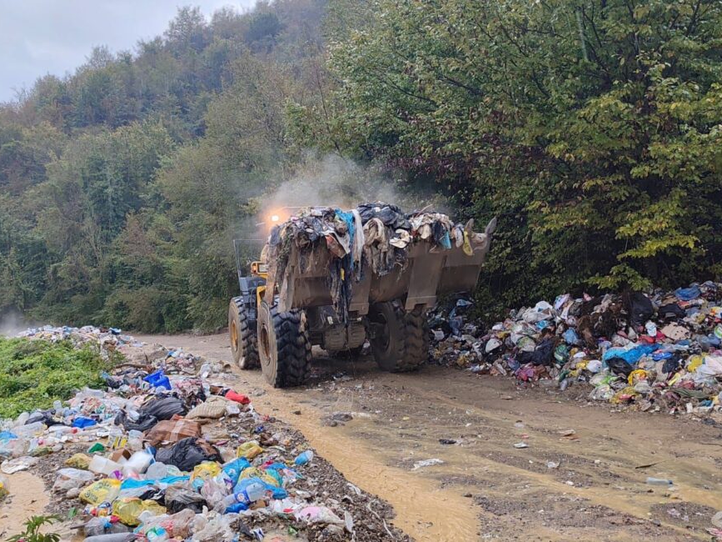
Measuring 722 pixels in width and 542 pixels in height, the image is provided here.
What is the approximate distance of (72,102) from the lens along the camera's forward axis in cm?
6333

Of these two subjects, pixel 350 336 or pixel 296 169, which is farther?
pixel 296 169

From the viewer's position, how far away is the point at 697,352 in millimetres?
8065

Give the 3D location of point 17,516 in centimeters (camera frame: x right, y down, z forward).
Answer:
(-251, 179, 474)

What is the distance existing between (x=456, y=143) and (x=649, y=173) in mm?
3412

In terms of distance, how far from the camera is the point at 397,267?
8242 millimetres

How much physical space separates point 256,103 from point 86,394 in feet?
55.5

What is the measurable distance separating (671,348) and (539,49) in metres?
4.59

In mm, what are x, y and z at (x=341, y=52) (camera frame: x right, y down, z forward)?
(-420, -4777, 14265)

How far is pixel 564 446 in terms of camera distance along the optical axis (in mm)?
6322

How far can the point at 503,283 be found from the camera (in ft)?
41.3

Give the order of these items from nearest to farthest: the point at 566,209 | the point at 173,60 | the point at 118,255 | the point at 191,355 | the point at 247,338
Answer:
1. the point at 566,209
2. the point at 247,338
3. the point at 191,355
4. the point at 118,255
5. the point at 173,60

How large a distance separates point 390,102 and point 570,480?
9332 mm

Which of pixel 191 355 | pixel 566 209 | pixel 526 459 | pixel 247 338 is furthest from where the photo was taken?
pixel 191 355

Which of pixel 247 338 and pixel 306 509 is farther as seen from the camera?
pixel 247 338

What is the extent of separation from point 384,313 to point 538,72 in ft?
13.8

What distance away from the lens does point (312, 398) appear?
8.71 metres

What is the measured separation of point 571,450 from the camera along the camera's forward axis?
616cm

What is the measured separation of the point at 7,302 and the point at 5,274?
171cm

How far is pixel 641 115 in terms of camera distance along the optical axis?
28.1ft

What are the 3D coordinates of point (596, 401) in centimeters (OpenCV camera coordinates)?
(290, 161, 802)

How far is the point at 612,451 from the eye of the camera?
6.09 m

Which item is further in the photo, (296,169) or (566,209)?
(296,169)
